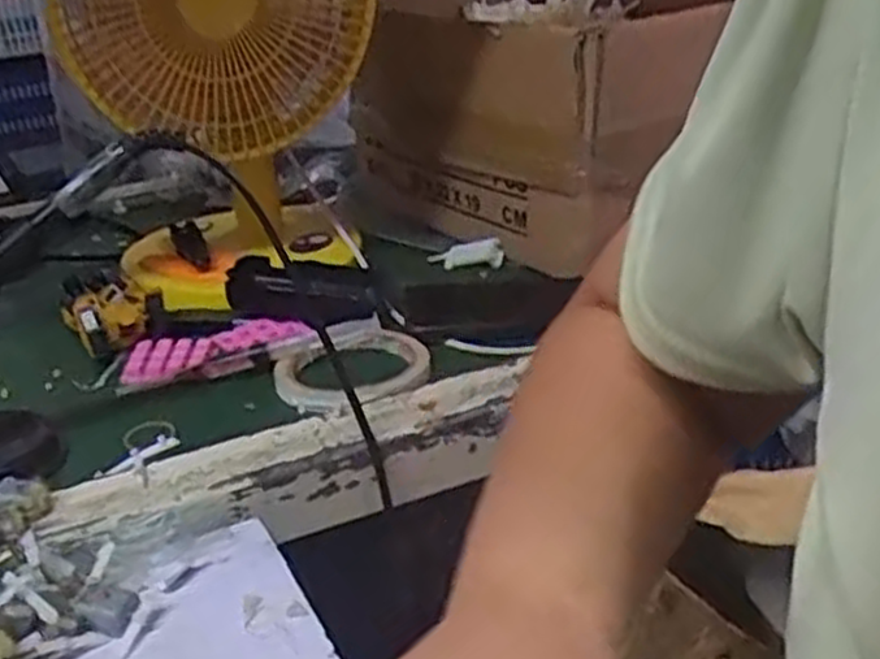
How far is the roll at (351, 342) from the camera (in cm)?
60.3
